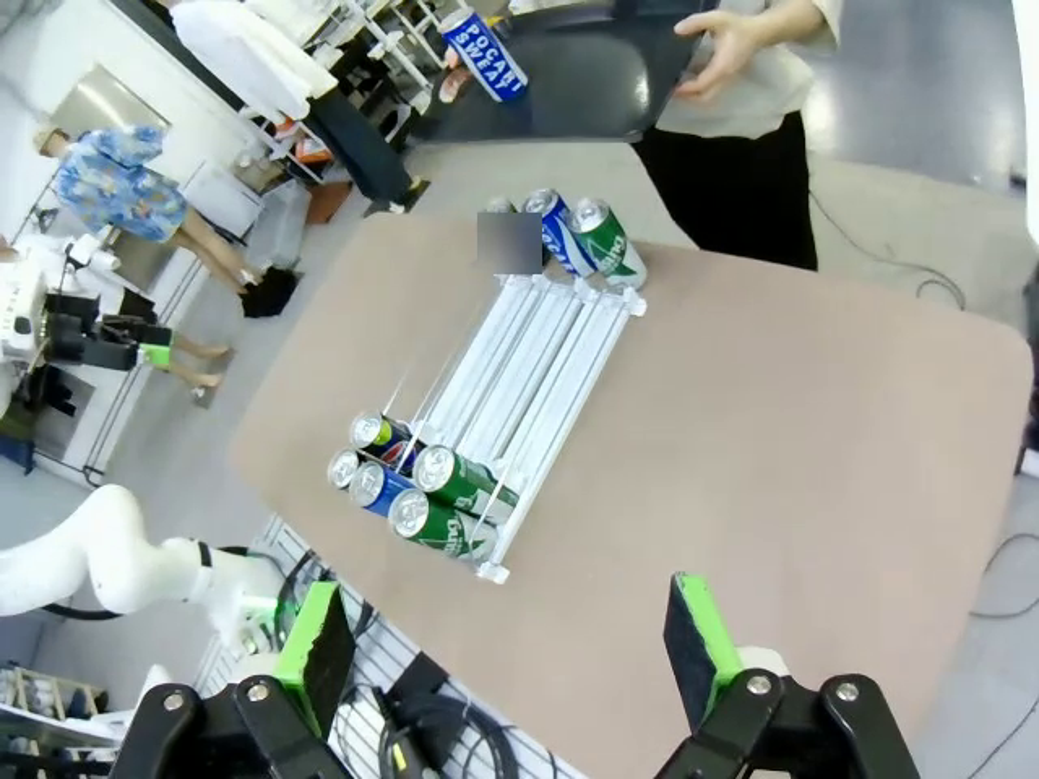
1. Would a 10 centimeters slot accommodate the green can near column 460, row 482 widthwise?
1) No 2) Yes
2)
